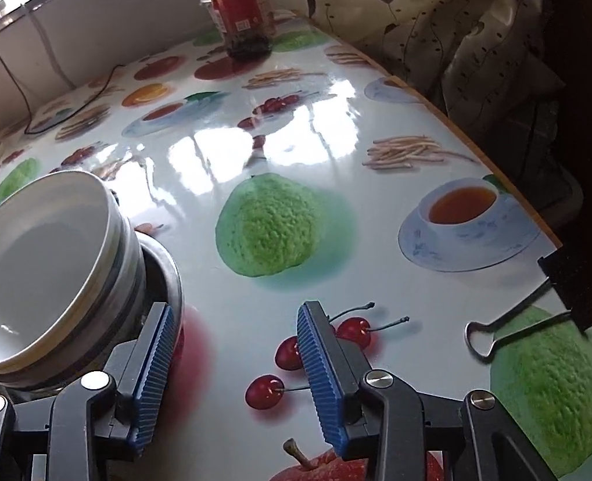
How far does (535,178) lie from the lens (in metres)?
0.572

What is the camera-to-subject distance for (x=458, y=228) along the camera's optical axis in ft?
0.658

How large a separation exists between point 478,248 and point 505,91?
0.416 metres

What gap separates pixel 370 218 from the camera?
0.219 meters

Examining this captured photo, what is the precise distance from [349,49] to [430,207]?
280 millimetres

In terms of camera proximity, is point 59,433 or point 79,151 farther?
point 79,151

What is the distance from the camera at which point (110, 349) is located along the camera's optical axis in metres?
0.120

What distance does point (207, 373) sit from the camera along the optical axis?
172 millimetres

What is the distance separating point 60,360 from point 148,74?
1.748 ft

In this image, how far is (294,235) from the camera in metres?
0.222

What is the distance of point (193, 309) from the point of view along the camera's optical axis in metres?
0.199

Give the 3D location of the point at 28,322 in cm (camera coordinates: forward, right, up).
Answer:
(13.9, -13.1, -4.4)

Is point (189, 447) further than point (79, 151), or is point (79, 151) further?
point (79, 151)

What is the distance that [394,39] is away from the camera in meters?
0.488

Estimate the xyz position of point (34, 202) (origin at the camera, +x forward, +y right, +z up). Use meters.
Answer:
(0.156, -0.141, 0.019)

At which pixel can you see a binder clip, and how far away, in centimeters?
[524,323], 15.4 centimeters

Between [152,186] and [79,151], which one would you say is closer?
[152,186]

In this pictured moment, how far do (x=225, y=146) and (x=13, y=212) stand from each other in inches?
7.47
